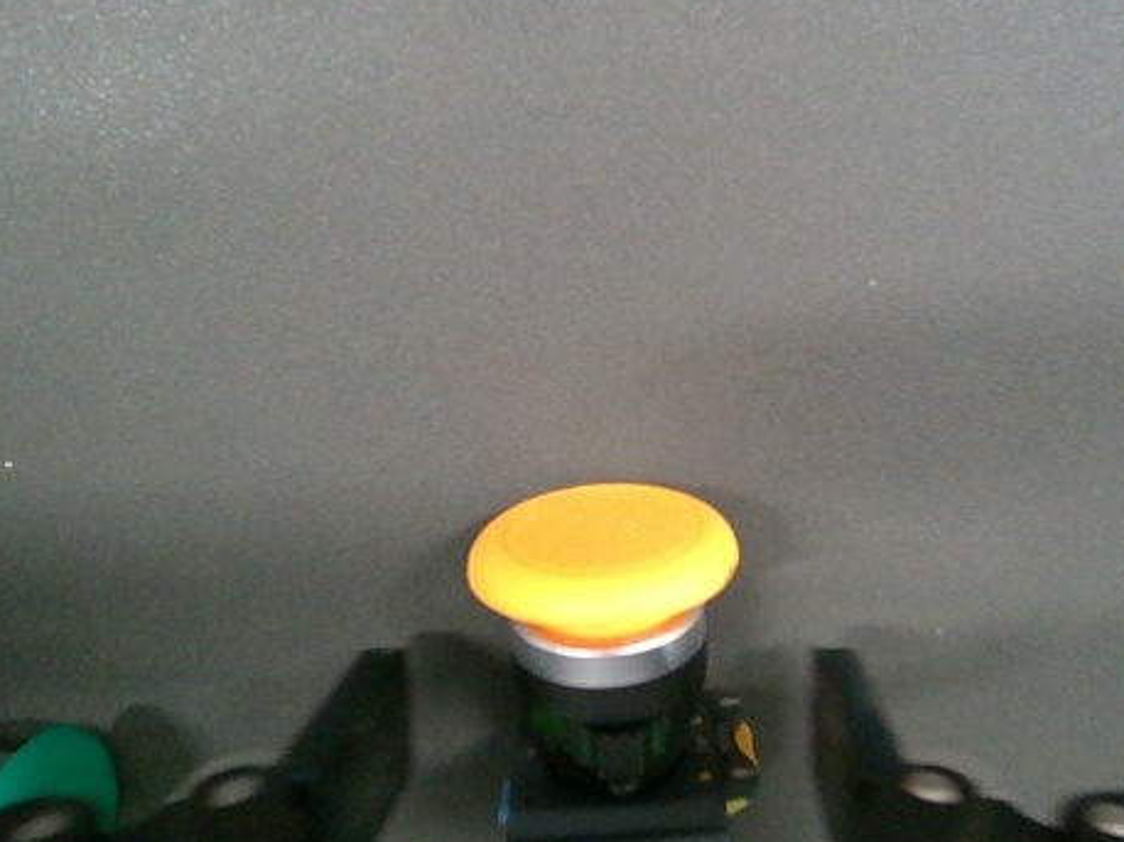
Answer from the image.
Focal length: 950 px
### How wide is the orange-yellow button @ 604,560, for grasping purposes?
About 4 centimetres.

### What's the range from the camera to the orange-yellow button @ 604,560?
About 13 centimetres.

